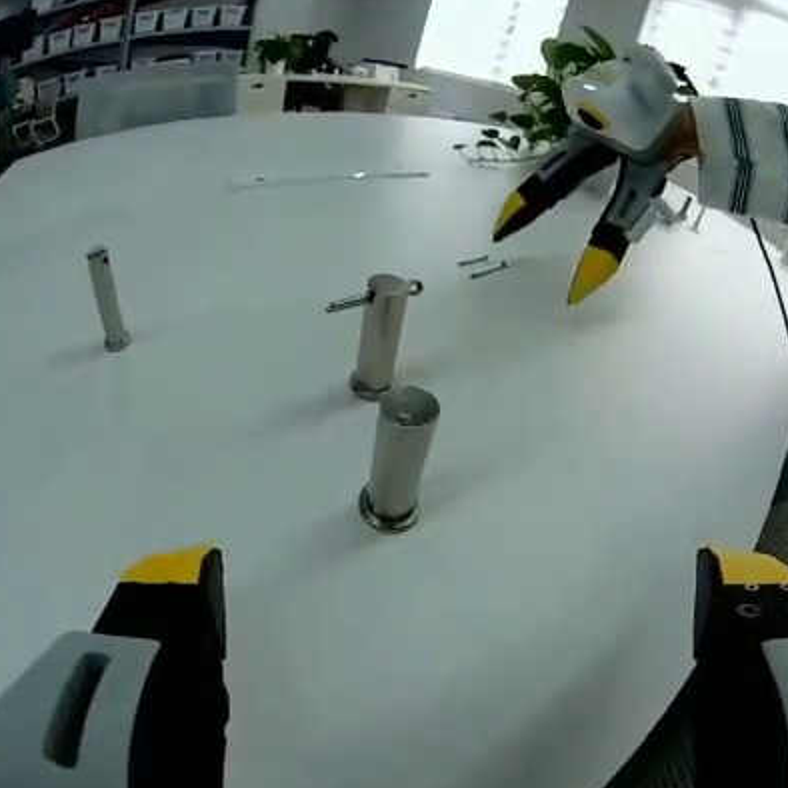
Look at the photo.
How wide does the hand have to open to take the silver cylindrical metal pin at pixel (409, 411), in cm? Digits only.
1.7
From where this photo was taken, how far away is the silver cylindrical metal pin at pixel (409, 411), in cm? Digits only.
13.4
